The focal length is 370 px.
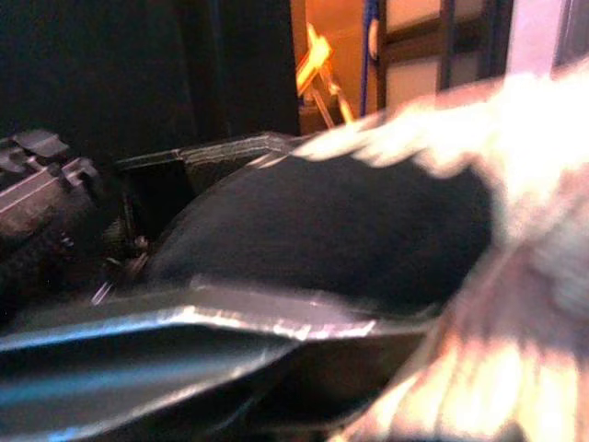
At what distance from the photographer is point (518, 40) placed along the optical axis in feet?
2.760

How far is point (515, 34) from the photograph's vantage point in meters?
0.836
